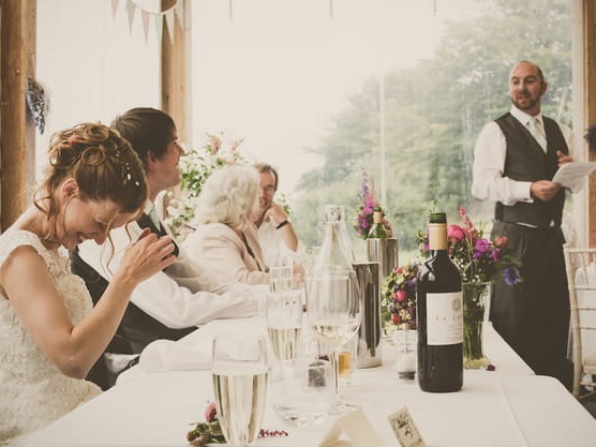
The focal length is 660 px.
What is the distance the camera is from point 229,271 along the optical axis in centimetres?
290

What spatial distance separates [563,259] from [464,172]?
1.74 metres

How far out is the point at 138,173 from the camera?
1665 mm

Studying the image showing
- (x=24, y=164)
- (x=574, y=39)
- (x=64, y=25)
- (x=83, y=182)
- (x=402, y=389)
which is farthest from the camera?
(x=574, y=39)

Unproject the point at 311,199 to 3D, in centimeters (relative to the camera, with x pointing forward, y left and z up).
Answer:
(529, -11, 19)

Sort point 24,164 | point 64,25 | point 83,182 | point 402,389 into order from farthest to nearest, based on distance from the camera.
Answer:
1. point 64,25
2. point 24,164
3. point 83,182
4. point 402,389

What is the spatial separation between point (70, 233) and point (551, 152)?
3.07 metres

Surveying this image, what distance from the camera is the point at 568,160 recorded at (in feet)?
12.4

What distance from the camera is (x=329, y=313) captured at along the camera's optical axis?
99 cm

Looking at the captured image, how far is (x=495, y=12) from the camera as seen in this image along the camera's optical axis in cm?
509

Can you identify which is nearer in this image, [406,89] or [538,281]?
[538,281]

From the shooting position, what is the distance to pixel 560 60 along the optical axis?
16.4ft

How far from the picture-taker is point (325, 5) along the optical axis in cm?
527

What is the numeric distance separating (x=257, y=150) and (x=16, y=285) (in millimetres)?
3977

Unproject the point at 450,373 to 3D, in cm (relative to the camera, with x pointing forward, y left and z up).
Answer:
(105, -24, -24)

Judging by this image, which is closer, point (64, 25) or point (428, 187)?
point (64, 25)

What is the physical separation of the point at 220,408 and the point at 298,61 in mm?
4798

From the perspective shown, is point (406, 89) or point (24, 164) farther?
point (406, 89)

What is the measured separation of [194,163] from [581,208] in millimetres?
2902

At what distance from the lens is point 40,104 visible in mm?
3250

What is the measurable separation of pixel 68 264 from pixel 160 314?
413 millimetres

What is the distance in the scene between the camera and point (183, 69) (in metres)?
5.41

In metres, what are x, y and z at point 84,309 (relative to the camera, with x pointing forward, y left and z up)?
(1.68, 0.54, -0.22)
